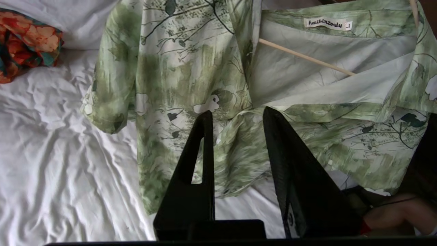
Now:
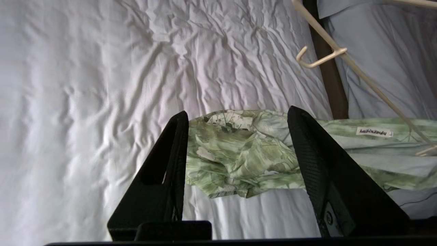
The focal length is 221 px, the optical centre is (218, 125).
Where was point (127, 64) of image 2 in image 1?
[22, 164]
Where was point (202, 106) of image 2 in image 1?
[115, 169]
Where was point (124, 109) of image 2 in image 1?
[29, 208]
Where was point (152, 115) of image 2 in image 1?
[62, 200]
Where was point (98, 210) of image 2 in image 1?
out of view
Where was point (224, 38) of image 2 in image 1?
hidden
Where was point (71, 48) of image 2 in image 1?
out of view
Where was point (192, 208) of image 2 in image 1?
out of view
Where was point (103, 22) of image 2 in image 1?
out of view
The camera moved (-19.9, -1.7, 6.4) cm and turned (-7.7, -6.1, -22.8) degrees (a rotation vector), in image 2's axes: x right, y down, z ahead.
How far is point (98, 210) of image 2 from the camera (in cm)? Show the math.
Same point in image 1: out of view, so can't triangulate
Estimated depth ≈ 42.5 cm
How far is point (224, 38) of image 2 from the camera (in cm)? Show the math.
Same point in image 1: hidden, so can't triangulate
Estimated depth ≈ 70.7 cm
